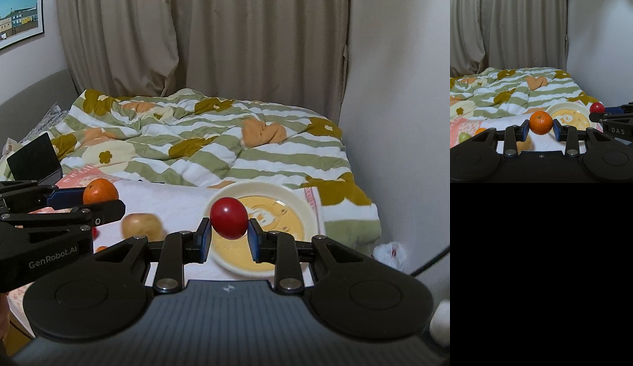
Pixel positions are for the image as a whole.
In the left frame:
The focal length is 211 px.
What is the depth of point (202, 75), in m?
1.362
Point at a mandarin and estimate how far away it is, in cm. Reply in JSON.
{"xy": [100, 191], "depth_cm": 15.1}
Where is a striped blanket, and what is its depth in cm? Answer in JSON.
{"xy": [225, 152], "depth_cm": 82.0}
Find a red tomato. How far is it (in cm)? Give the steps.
Pixel: (229, 217)
Edge pixels: (224, 197), (234, 239)
Size in the image = sqrt((234 - 224)^2 + (239 - 197)^2) = 43 px
Real size ≈ 3.0 cm
Distance = focal length * real size / size in the image = 211 * 3.0 / 43 = 14.7 cm
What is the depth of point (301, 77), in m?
1.283
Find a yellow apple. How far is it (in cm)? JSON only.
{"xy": [142, 225], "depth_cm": 29.8}
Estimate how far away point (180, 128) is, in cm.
103.0
